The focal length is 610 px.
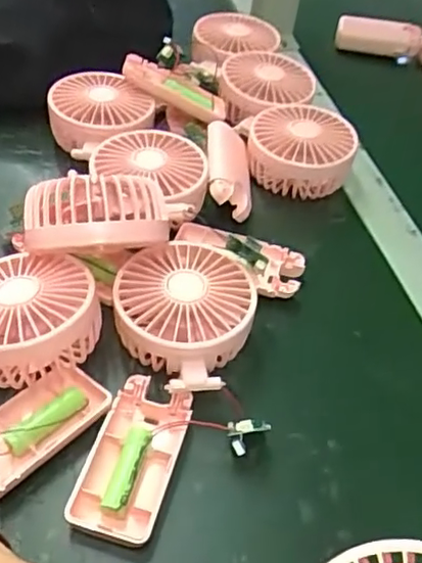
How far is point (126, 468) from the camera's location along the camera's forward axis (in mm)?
324

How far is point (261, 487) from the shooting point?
0.335 metres

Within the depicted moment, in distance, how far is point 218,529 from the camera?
0.317 m

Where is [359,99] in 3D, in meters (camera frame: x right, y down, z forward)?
(0.189, -0.231, 0.789)

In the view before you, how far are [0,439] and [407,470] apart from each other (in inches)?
9.05

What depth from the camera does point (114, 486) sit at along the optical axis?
0.315m

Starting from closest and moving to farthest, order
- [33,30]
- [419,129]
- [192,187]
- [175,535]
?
[175,535]
[192,187]
[33,30]
[419,129]

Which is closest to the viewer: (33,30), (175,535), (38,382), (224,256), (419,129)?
(175,535)

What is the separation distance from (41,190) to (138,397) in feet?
0.447

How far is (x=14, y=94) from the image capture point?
0.562m

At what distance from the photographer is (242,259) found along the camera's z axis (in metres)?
0.392

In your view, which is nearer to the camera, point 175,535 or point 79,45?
point 175,535

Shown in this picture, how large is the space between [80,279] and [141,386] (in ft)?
0.242

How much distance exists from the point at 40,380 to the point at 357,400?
7.73 inches

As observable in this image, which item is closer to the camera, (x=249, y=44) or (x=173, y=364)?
(x=173, y=364)

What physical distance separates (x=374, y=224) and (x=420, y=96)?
1.130ft

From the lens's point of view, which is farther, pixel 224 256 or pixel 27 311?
pixel 224 256

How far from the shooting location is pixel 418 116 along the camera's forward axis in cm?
80.4

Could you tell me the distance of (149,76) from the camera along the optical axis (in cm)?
52.7

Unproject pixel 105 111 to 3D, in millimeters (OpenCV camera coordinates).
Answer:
(-88, -141, 510)

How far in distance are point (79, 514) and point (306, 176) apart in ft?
1.016

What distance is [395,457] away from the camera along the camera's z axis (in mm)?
354

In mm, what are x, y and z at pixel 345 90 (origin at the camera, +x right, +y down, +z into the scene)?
(169, -239, 775)
